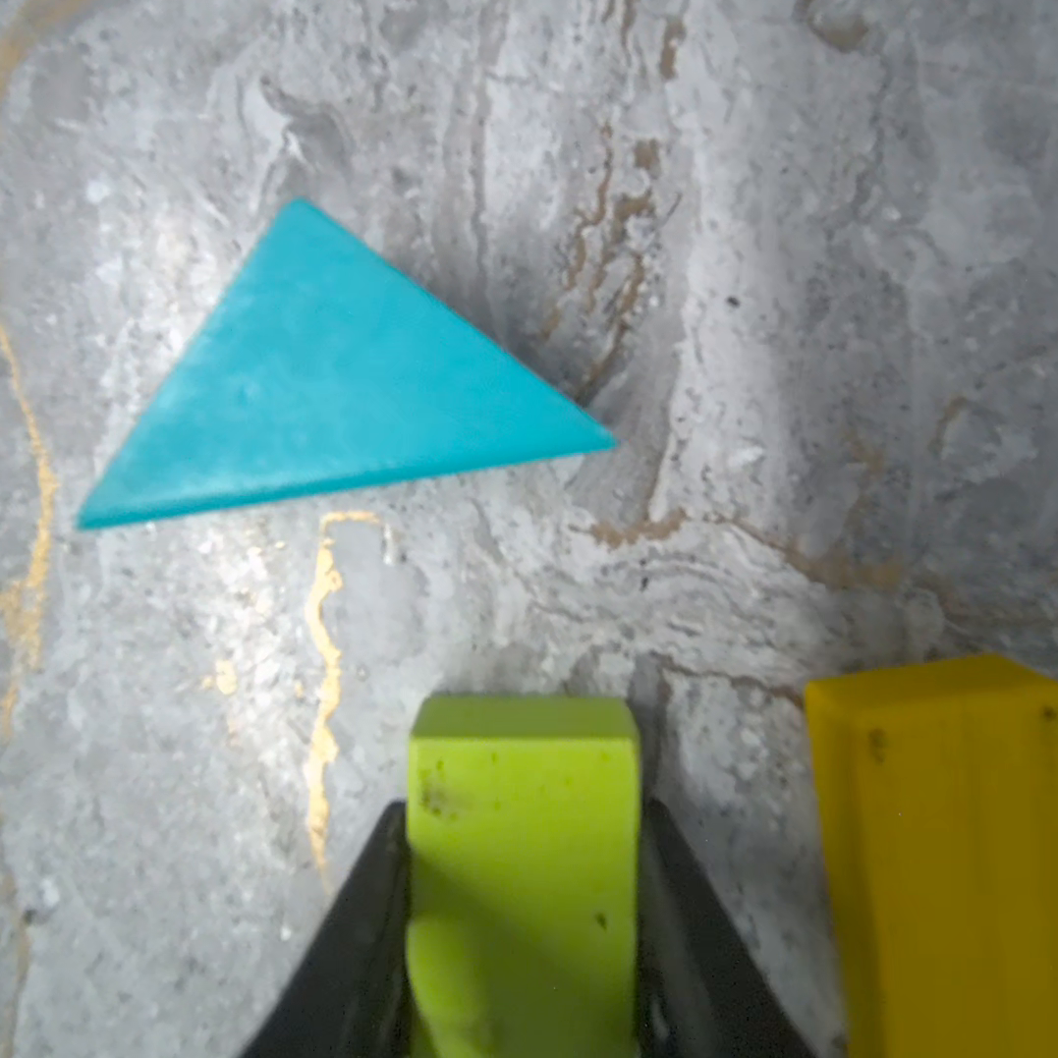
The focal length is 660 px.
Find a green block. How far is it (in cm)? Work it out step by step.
Position in the image: (522, 770)
Edge pixels: (412, 882), (636, 882)
Apparent span = 636 - 412 = 224 px
Actual span ≈ 2.7 cm
Depth = focal length * actual span / apparent span = 660 * 2.7 / 224 = 8.0 cm
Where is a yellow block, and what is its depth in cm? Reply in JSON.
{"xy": [947, 754], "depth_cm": 8.2}
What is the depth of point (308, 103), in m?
0.092
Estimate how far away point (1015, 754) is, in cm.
8.2
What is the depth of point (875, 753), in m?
0.082
